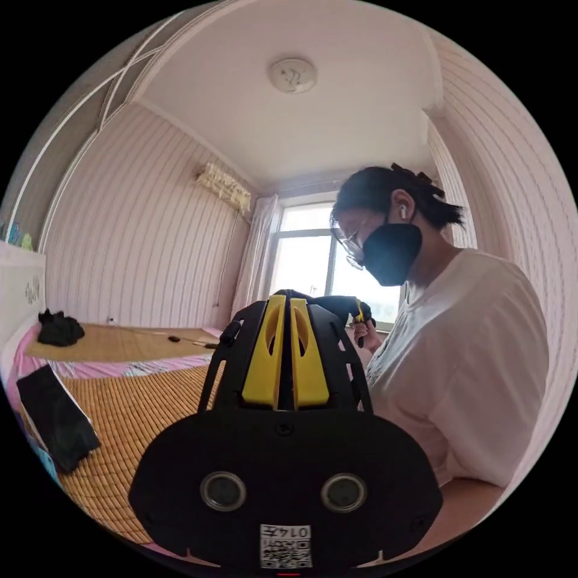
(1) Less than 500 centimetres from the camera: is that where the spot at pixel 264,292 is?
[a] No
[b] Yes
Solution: [b]
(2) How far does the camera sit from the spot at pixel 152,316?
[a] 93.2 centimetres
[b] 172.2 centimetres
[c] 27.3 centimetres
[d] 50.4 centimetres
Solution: [b]
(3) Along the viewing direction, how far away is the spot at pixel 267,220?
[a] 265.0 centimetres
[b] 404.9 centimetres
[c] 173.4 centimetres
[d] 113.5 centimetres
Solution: [a]
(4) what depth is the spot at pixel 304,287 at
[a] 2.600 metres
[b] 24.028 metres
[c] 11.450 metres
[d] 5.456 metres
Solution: [a]
